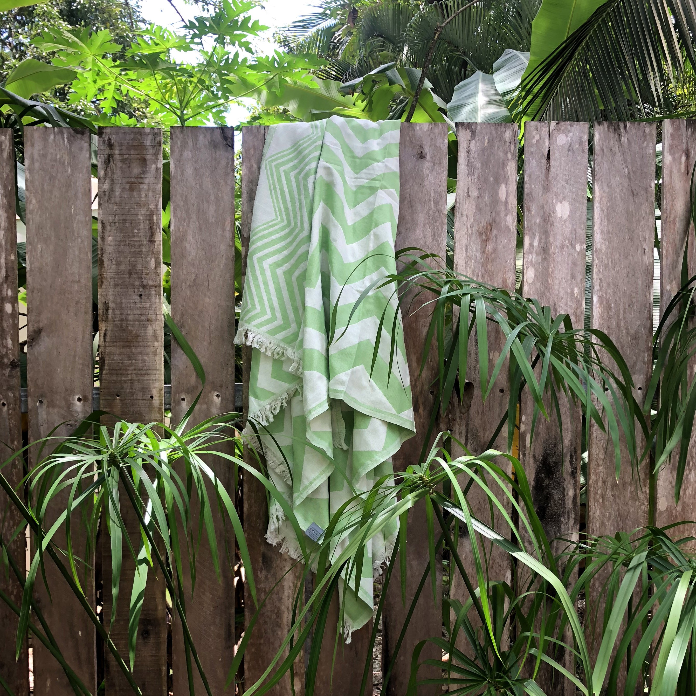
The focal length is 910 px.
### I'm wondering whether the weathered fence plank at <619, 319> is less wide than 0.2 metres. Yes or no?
Yes.

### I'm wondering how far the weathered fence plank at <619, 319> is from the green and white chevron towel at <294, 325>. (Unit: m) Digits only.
0.82

